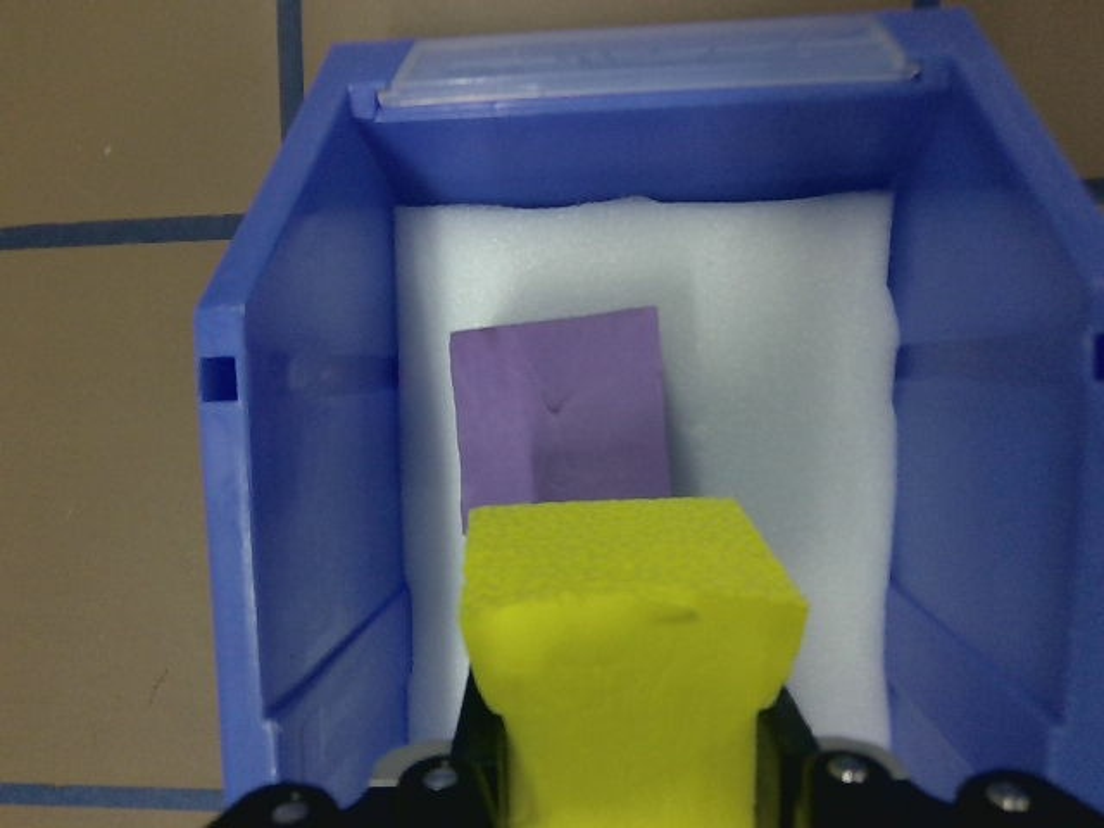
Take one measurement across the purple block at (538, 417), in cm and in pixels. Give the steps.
Real size ≈ 5.8 cm
Edge pixels: (457, 428), (664, 401)
Size in the image = √((664 − 457)² + (428 − 401)²) = 209 px
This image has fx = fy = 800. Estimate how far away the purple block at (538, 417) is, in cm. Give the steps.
Distance = focal length × real size / size in the image = 800 × 5.8 / 209 = 22.2 cm
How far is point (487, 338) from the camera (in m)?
0.224
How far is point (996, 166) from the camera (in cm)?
20.1
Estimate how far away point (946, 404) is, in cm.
23.2
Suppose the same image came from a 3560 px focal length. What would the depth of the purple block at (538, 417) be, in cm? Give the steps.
Distance = focal length × real size / size in the image = 3560 × 5.8 / 209 = 98.8 cm
